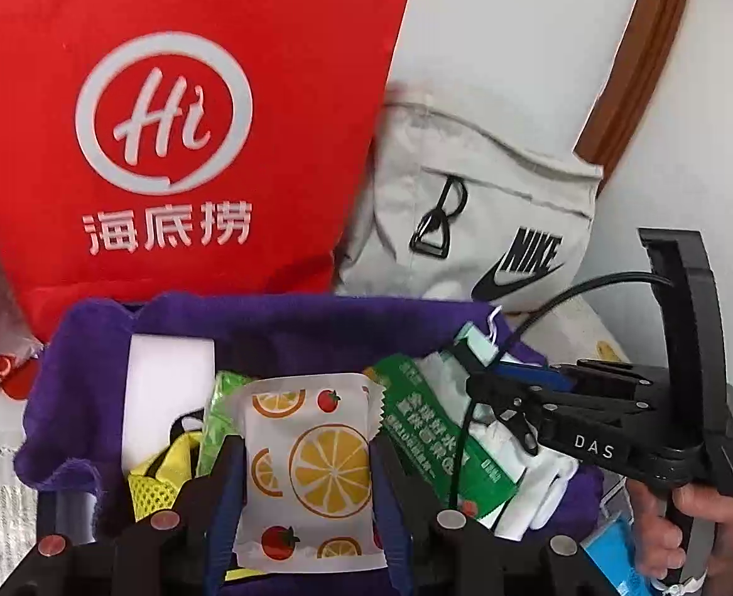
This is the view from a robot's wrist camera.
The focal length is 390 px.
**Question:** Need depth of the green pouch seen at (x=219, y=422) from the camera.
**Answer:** About 14.8 cm.

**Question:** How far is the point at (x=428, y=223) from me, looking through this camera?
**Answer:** About 28.6 cm.

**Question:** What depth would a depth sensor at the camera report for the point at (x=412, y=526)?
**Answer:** About 7.6 cm.

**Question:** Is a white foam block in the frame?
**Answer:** Yes.

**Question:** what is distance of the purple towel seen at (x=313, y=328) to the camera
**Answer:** About 26.8 cm.

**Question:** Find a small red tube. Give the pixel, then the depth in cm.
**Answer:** I don't see any small red tube in this image.

